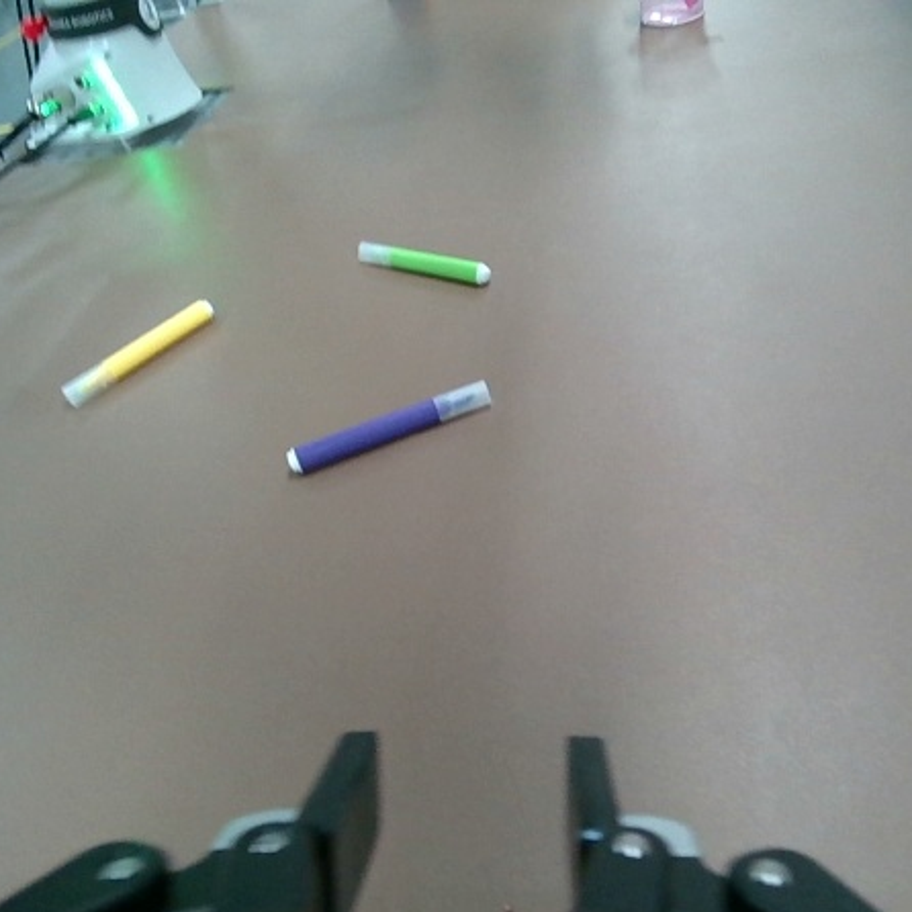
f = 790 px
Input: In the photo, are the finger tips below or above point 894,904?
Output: above
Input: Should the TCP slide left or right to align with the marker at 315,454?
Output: left
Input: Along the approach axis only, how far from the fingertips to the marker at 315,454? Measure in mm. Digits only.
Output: 331
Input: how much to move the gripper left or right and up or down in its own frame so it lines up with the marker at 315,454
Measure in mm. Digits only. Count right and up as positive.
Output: (-116, 46)
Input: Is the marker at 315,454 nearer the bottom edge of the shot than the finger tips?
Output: no
